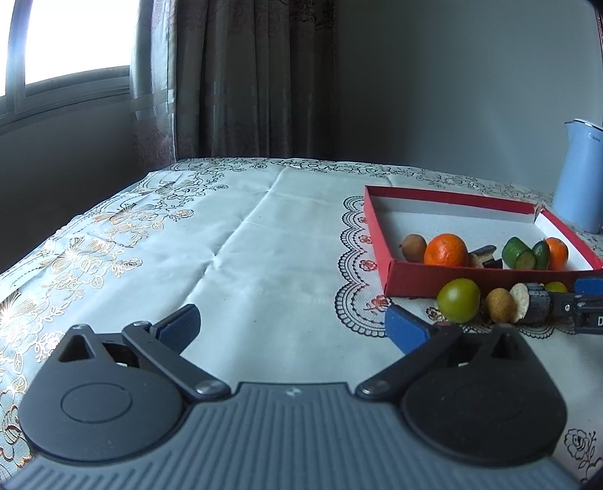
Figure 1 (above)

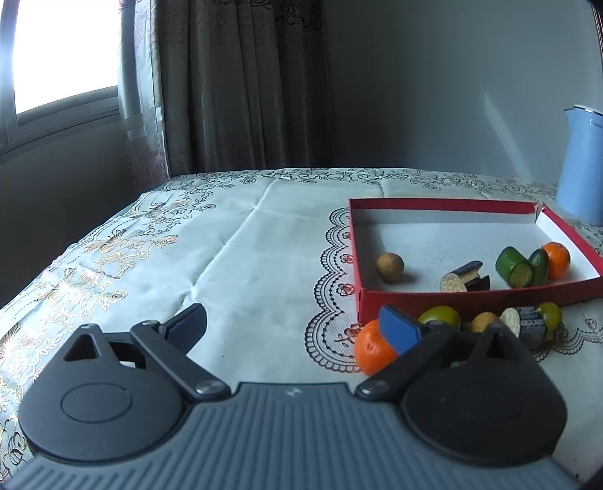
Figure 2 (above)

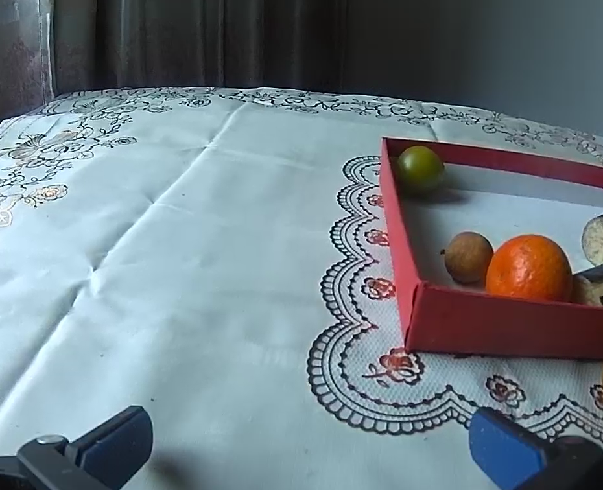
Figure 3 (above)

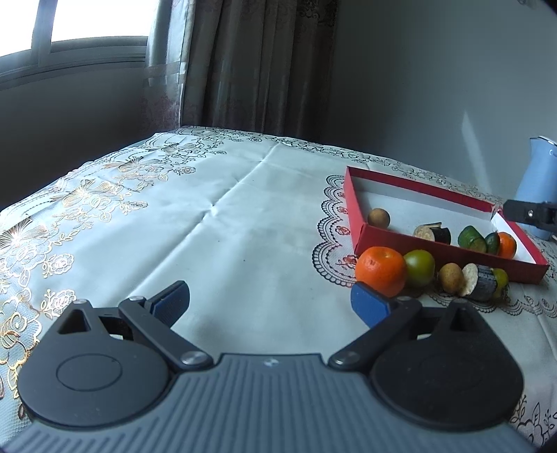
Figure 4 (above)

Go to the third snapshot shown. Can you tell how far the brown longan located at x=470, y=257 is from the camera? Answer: 23.0 cm
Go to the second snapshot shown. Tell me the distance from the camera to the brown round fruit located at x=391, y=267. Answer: 24.0 cm
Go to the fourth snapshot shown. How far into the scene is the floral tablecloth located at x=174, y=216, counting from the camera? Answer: 26.2 cm
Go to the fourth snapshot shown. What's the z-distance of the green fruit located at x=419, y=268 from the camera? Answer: 19.4 cm
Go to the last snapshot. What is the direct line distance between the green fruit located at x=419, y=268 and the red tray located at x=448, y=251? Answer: 4.9 cm
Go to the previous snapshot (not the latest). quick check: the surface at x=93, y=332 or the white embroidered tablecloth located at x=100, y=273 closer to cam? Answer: the surface at x=93, y=332
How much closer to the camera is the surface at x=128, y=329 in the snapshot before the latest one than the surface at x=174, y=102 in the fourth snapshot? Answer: 45.6 cm
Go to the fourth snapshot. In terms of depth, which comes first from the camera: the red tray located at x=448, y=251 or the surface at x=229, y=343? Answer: the surface at x=229, y=343
